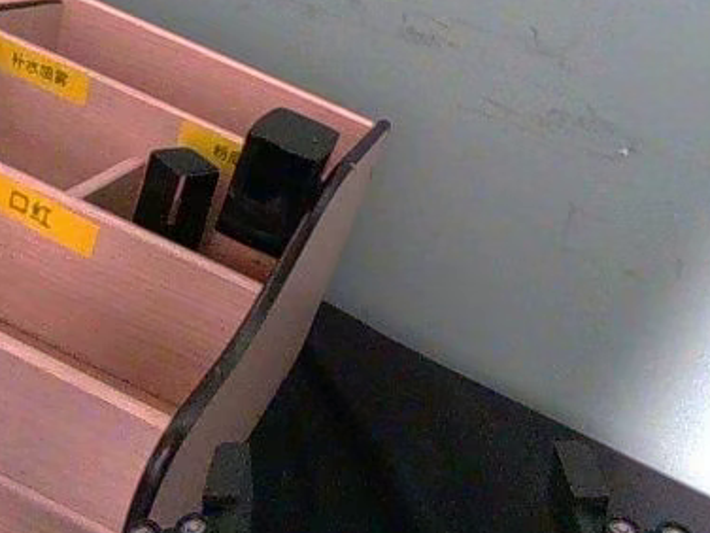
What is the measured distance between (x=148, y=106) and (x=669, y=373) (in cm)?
30.8

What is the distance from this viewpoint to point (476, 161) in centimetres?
39.8

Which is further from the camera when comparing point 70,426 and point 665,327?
point 665,327

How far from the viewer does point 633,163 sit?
374mm

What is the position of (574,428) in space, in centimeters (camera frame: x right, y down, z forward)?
(13.0, 9.5, 44.0)

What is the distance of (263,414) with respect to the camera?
13.70 inches

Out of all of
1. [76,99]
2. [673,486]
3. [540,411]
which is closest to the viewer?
[76,99]

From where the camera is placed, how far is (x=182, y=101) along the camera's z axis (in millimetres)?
346

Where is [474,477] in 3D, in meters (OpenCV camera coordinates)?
(0.057, 0.100, 0.358)

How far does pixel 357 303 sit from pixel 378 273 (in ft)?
0.083

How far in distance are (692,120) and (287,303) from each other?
0.227 metres

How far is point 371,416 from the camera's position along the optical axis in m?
0.369

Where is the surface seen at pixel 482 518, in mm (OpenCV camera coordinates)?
(57, 113, 337)

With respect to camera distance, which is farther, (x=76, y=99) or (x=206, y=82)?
(x=206, y=82)

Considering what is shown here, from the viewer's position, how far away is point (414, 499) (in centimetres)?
33.2

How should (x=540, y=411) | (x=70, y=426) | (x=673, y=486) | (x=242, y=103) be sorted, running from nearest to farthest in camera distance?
(x=70, y=426) < (x=242, y=103) < (x=673, y=486) < (x=540, y=411)

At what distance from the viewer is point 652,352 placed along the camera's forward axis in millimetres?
410

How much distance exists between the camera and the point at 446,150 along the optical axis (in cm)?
40.0

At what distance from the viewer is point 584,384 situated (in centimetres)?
43.0

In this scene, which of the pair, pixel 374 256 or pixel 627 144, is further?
pixel 374 256

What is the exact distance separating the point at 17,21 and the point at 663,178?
0.314 metres

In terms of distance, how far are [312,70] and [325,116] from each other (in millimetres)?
88

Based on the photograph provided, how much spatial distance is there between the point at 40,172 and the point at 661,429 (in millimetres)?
355
